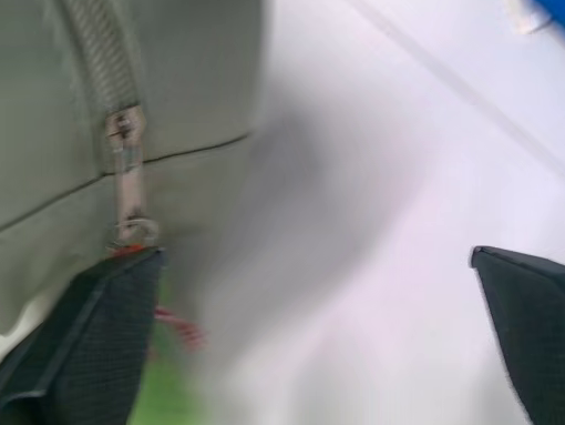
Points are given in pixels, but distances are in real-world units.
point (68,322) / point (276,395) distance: 13.4 centimeters
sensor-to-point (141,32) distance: 9.3 centimeters
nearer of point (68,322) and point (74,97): Point (68,322)
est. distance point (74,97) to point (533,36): 37.0 centimeters
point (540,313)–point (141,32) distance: 9.5 centimeters
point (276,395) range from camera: 17.9 centimeters
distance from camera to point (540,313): 7.6 centimeters
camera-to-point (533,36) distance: 34.8 centimeters
